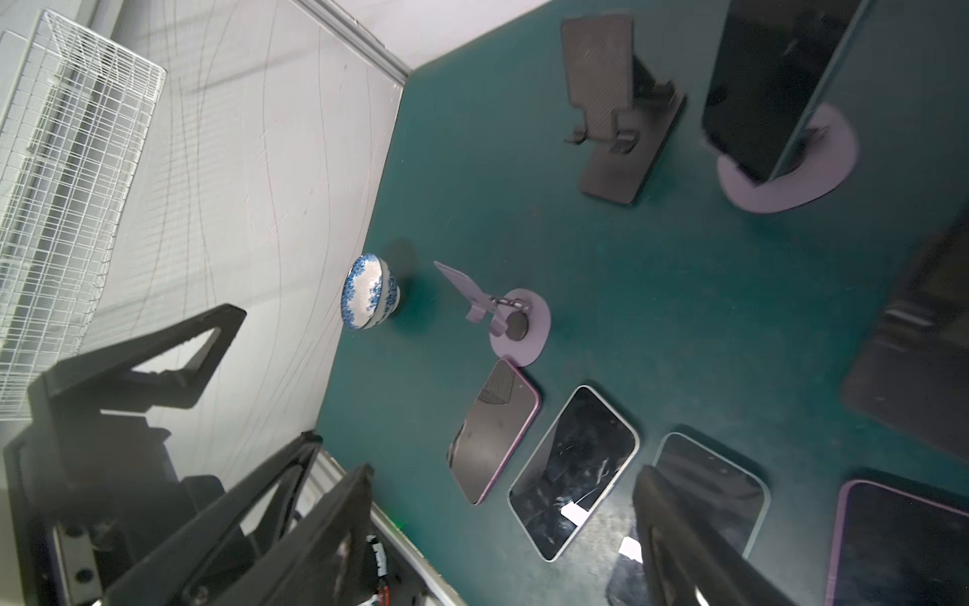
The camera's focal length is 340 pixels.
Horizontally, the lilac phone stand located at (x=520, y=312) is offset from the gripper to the right.
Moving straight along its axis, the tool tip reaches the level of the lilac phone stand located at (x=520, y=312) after 28.3 cm.
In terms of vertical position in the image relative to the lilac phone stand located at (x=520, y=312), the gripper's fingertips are further down.
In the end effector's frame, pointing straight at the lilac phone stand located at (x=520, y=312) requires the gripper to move down.
